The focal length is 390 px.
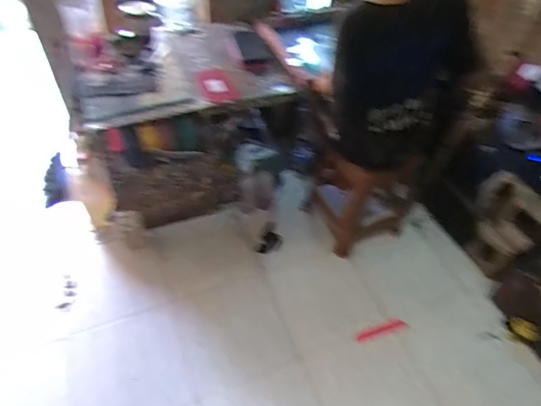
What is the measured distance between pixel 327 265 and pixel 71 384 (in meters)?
1.10

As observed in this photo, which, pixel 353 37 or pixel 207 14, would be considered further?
pixel 207 14

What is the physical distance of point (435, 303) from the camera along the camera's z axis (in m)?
1.76

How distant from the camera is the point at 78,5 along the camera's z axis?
52.47 inches

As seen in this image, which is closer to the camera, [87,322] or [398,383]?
[87,322]

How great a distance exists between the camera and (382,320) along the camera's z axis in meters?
1.75

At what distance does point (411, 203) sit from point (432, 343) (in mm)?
644

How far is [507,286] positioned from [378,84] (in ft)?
3.31

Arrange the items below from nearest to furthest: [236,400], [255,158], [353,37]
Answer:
1. [353,37]
2. [236,400]
3. [255,158]

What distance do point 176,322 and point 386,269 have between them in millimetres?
966

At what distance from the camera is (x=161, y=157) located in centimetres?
156.4

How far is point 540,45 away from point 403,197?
2.620 ft

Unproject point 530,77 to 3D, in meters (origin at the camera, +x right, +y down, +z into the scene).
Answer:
(0.890, -0.430, 1.339)

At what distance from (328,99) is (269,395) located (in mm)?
1115

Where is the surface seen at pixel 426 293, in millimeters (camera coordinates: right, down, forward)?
(709, 413, 1784)

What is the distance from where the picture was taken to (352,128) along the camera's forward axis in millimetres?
1516

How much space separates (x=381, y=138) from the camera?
1549mm

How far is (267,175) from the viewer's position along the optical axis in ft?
6.42

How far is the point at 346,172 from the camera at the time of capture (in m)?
1.61

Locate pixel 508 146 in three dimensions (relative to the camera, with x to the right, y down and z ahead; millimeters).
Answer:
(986, -236, 1620)

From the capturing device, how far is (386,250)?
1850 millimetres

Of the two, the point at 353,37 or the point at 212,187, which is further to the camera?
the point at 212,187

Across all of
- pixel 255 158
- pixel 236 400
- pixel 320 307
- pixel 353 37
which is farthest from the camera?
pixel 255 158
